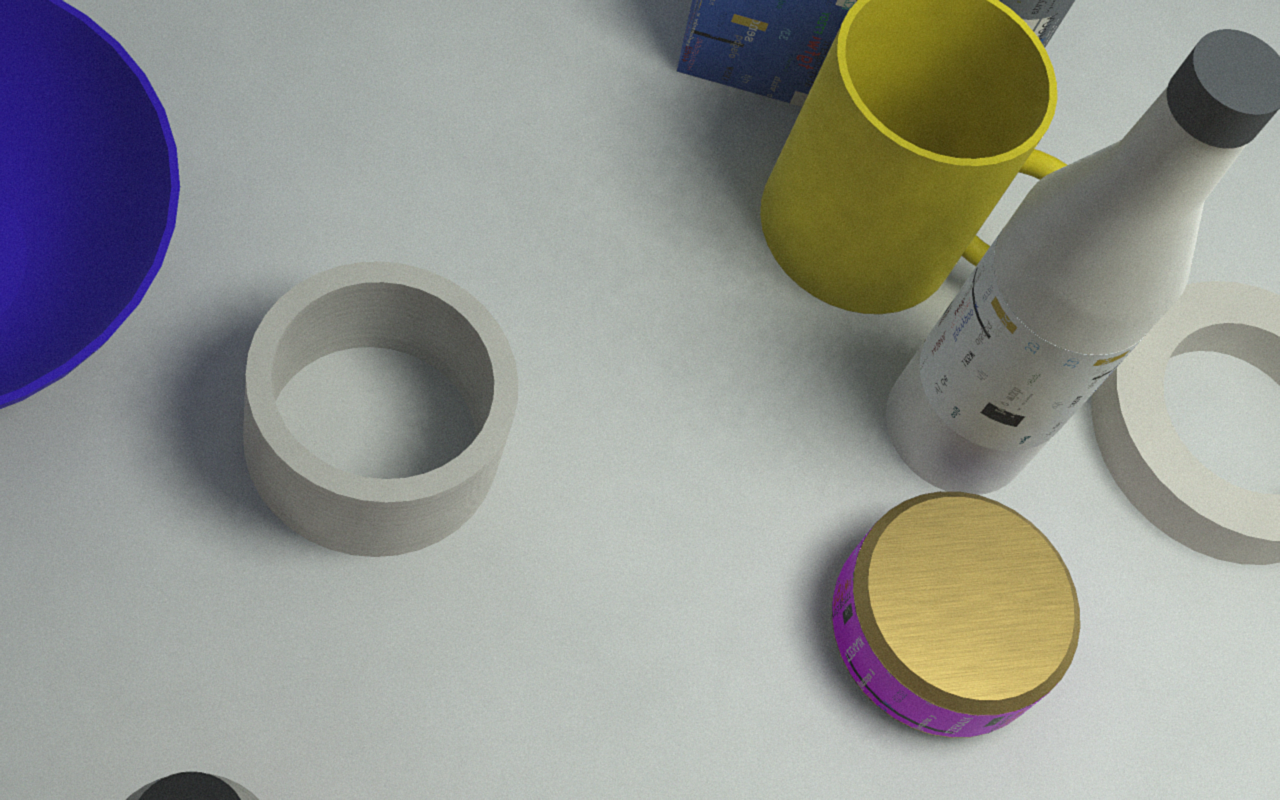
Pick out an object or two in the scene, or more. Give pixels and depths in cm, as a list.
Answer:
- can (955, 614): 65.8 cm

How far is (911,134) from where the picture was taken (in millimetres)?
771

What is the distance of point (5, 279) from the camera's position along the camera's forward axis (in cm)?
67.6

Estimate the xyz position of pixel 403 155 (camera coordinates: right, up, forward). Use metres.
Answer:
(-0.094, 0.097, 0.740)

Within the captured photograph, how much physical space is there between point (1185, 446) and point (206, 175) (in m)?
0.392

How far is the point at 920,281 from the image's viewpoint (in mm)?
734

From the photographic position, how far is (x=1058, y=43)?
2.750 ft

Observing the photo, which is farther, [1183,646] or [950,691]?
[1183,646]

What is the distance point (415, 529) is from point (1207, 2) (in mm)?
468

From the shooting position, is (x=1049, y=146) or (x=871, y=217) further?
(x=1049, y=146)

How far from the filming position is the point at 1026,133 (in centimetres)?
69.9

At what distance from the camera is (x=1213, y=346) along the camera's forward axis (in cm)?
77.3

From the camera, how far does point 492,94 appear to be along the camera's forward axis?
0.762 m

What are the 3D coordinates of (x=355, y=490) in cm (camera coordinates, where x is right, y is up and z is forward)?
(-9.4, -3.0, 61.8)

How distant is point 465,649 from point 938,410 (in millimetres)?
193

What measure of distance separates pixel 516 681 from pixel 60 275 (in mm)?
222

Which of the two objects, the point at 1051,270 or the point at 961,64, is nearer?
the point at 1051,270

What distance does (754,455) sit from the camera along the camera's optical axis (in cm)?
71.1
